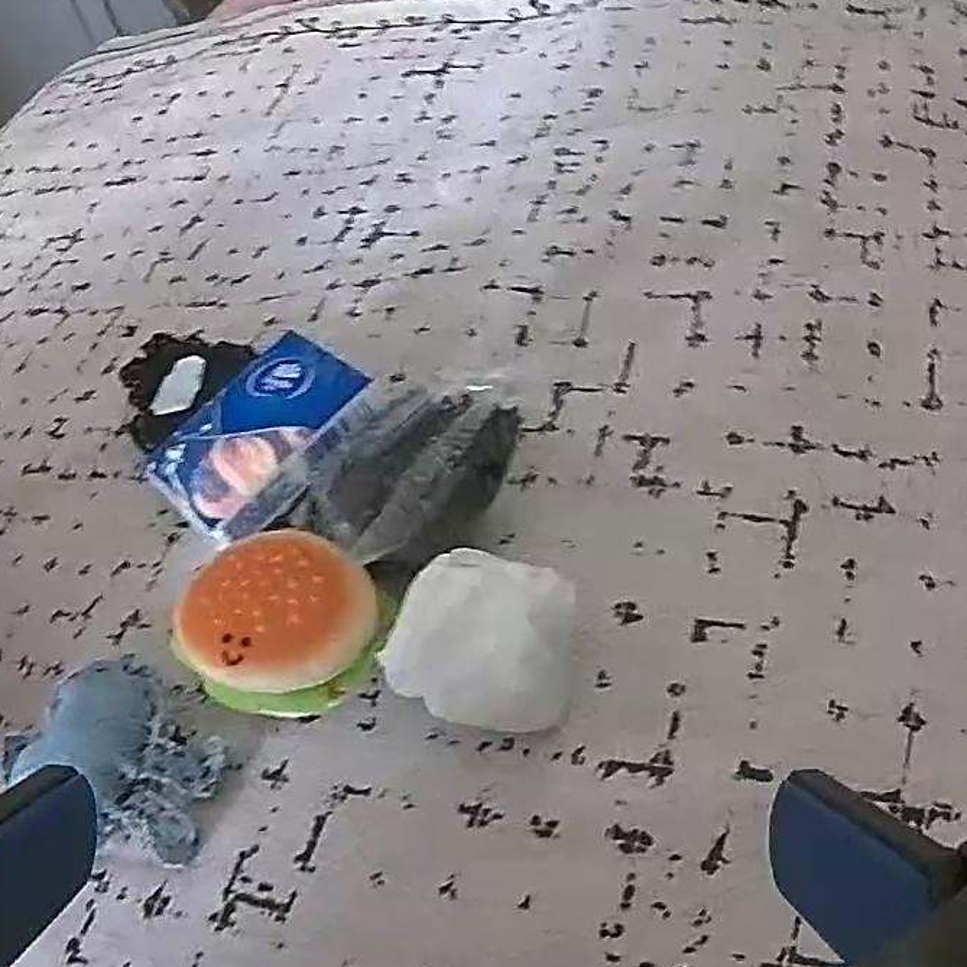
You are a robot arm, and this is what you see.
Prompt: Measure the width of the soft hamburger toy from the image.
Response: 5 cm

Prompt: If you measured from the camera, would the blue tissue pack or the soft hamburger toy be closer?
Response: the soft hamburger toy

